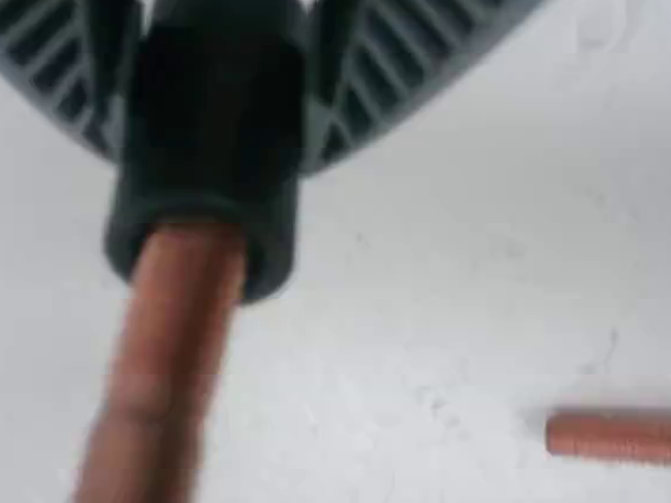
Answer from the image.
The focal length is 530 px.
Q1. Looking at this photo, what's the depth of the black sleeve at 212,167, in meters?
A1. Maybe 0.059 m.

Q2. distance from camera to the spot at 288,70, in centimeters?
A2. About 7.0 cm from the camera.

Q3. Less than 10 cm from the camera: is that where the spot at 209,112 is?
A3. Yep

